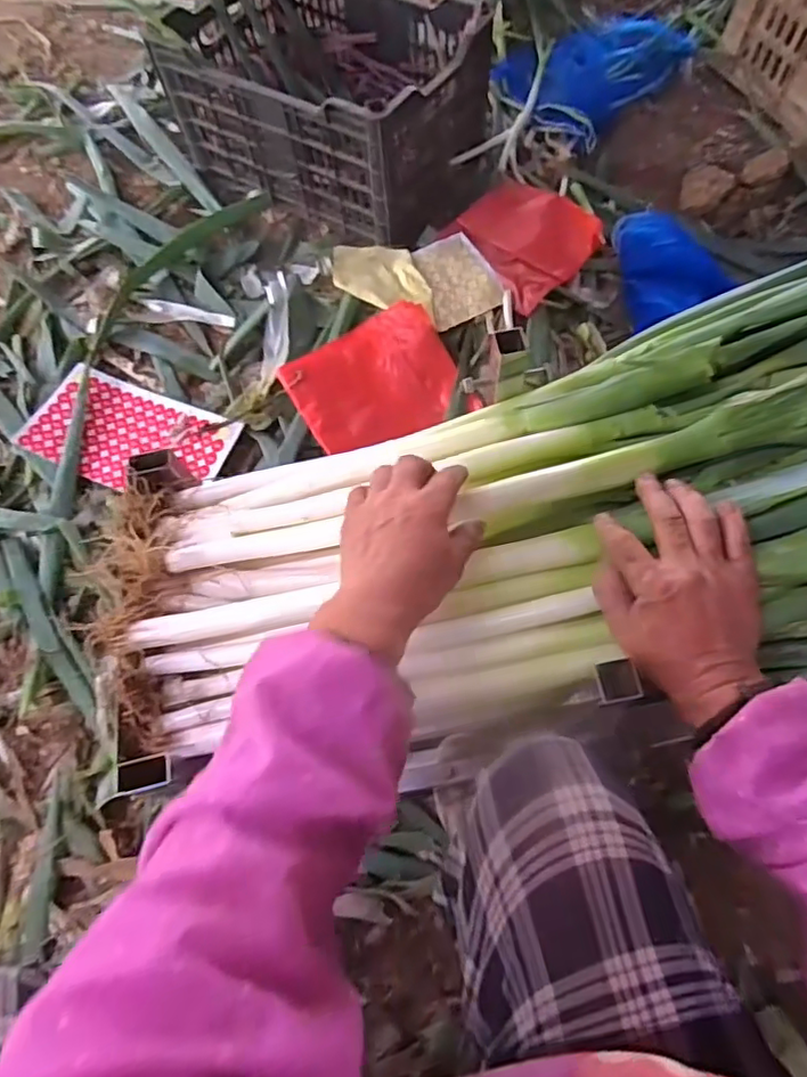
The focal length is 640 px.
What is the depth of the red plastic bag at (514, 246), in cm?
109.6
